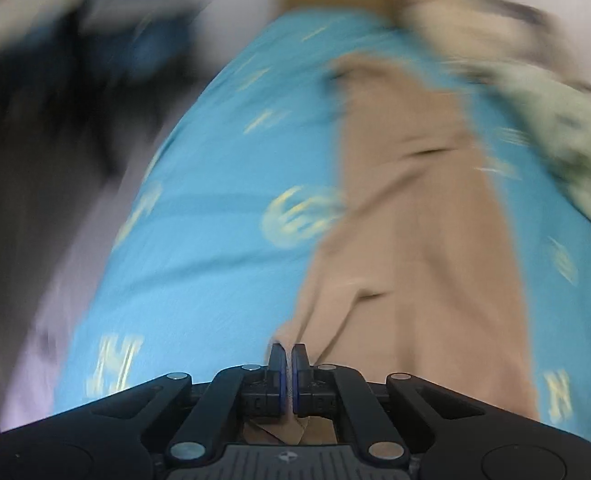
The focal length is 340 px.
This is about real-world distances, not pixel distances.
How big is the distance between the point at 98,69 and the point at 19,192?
455mm

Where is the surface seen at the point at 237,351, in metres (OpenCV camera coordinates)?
(-0.040, 0.077, 0.223)

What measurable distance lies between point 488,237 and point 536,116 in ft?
1.48

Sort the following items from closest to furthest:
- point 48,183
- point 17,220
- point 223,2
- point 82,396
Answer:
point 82,396 < point 17,220 < point 48,183 < point 223,2

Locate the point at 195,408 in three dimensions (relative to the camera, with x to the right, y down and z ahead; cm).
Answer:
(-2.4, 4.1, 7.2)

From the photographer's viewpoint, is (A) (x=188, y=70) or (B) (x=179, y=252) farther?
(A) (x=188, y=70)

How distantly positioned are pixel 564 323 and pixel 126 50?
3.600ft

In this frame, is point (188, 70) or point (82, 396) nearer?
point (82, 396)

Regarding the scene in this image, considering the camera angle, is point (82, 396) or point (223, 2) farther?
point (223, 2)

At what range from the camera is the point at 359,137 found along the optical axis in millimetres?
398

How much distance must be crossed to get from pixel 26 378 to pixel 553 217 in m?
1.03

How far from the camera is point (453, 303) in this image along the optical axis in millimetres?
267

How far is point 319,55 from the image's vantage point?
1.910ft

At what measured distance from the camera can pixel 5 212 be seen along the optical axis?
74.1 cm

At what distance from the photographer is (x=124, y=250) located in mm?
281

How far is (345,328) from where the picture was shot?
24.3 cm

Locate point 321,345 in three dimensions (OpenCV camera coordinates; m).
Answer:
(0.018, 0.073, 0.227)

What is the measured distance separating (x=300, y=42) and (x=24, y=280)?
0.84 meters

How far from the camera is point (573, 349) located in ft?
0.86

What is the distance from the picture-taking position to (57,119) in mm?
966

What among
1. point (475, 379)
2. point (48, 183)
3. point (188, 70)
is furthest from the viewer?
point (188, 70)

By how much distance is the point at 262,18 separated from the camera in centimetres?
103.7

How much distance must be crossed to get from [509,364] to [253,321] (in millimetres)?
219
